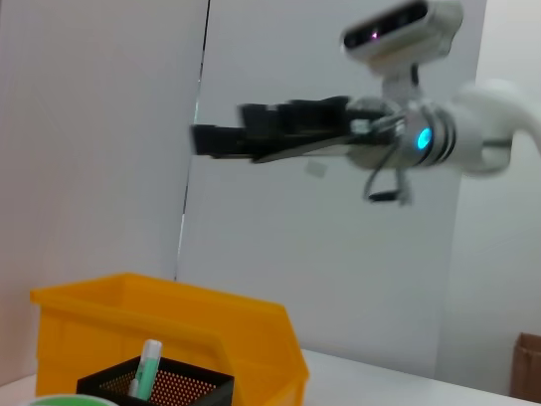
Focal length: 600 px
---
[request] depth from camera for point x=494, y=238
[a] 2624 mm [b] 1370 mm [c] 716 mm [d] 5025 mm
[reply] a
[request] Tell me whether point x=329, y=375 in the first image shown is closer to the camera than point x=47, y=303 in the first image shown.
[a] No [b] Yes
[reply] a
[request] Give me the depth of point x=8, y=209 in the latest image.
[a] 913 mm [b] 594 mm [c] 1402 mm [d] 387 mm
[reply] b
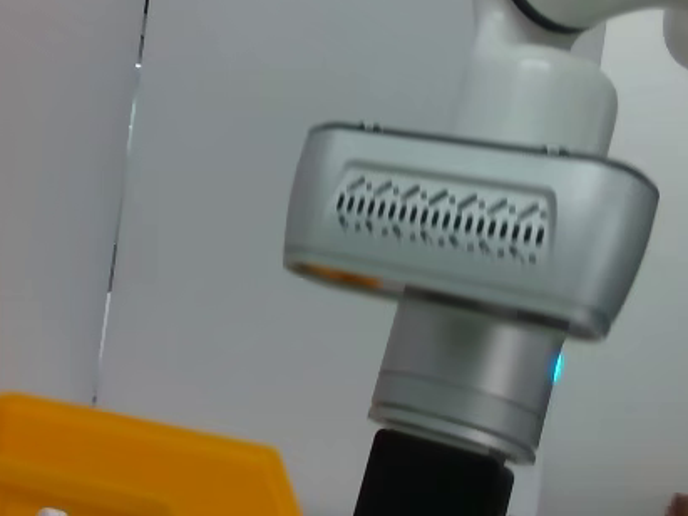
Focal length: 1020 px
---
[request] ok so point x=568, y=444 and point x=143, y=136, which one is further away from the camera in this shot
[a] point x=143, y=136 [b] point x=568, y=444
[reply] b
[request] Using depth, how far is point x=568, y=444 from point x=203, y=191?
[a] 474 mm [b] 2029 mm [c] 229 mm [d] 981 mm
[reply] b
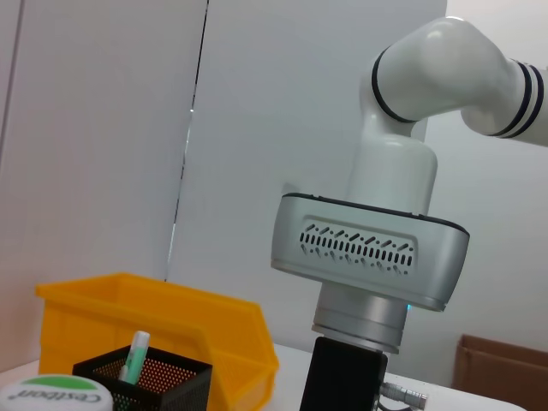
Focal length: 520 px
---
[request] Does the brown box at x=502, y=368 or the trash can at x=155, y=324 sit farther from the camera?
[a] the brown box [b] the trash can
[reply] a
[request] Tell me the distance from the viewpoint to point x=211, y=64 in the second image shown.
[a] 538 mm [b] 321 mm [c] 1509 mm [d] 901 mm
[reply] d
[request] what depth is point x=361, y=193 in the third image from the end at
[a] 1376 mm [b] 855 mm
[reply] b
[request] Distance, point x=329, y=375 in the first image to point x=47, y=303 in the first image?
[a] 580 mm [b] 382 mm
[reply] b
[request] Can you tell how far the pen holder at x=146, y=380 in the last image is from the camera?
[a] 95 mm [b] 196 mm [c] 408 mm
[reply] c
